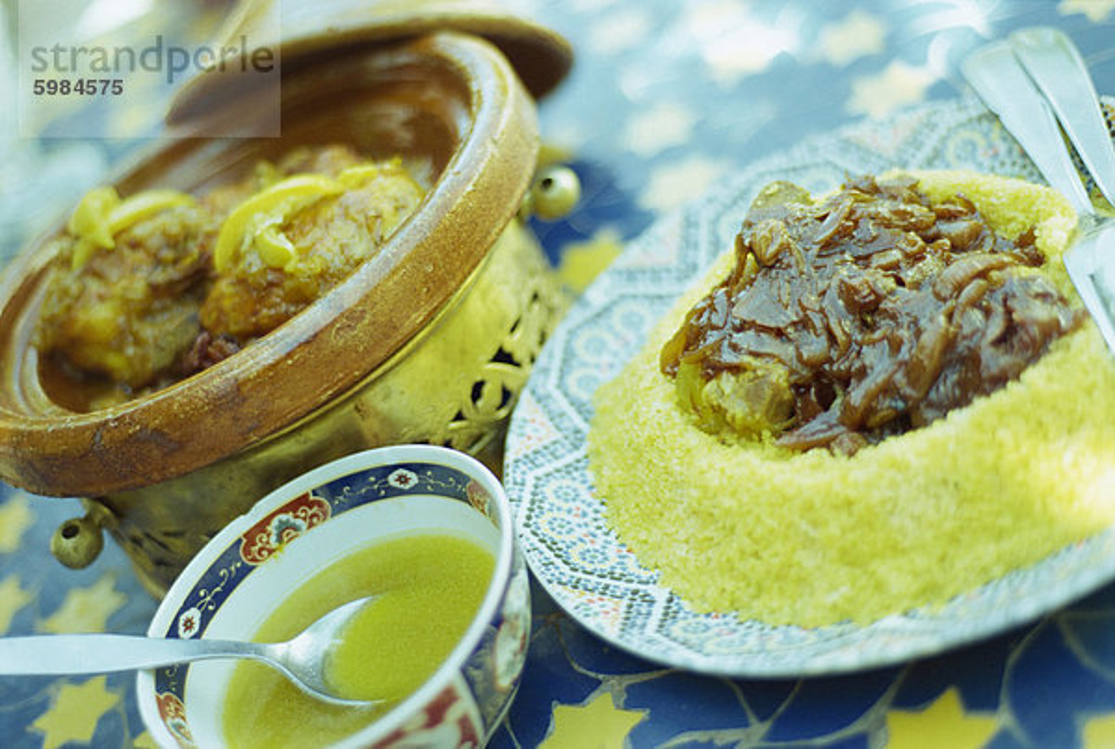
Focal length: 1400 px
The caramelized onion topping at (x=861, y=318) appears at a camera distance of 529 millimeters.
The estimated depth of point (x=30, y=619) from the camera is 668 millimeters.
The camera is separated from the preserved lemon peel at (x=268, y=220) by 629 millimeters.
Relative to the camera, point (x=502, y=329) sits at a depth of 625 millimeters.
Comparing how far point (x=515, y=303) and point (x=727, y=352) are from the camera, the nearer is point (x=727, y=352).
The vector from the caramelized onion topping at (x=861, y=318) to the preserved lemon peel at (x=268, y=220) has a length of 268 millimeters.
